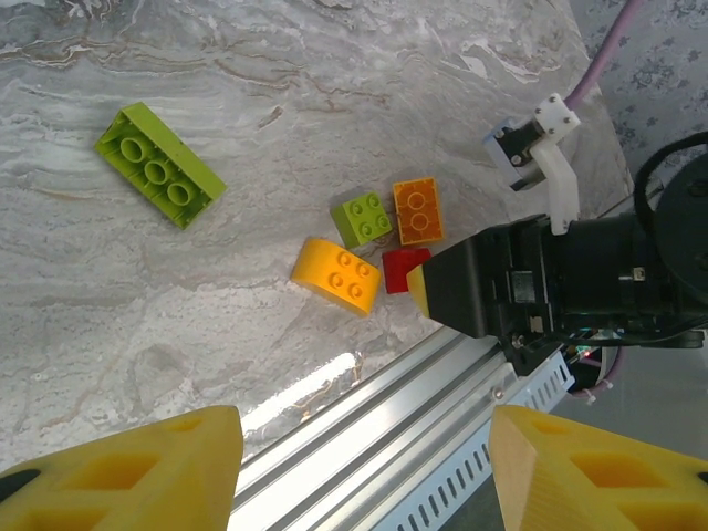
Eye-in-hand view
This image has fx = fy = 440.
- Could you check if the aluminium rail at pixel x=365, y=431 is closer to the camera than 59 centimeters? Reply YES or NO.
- YES
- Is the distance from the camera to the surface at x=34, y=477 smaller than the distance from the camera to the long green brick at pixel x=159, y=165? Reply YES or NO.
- YES
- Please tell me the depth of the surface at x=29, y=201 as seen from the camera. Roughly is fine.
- 22 centimeters
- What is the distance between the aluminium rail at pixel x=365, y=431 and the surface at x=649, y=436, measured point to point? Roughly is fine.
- 40 centimeters
